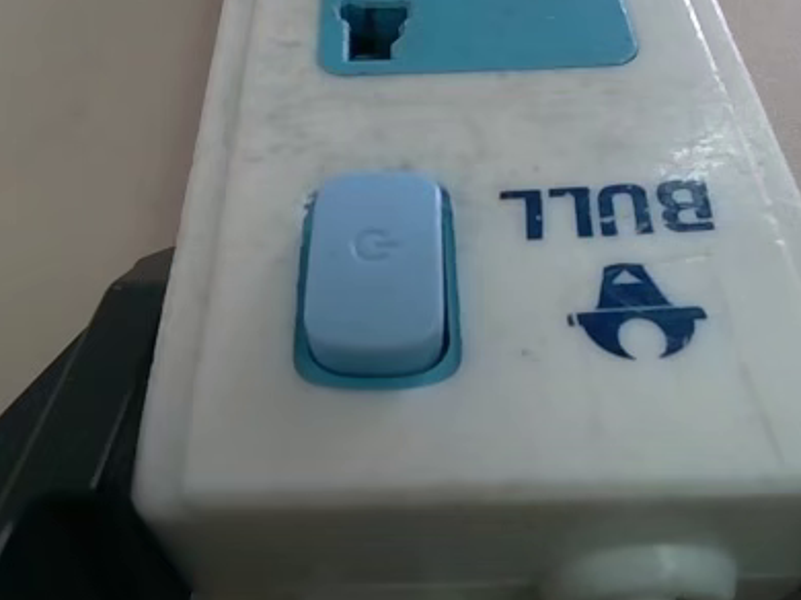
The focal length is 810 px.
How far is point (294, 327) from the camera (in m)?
0.064
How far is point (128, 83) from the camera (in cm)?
13.3
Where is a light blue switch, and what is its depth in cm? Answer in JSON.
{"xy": [374, 321], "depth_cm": 6.1}
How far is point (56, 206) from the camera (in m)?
0.117
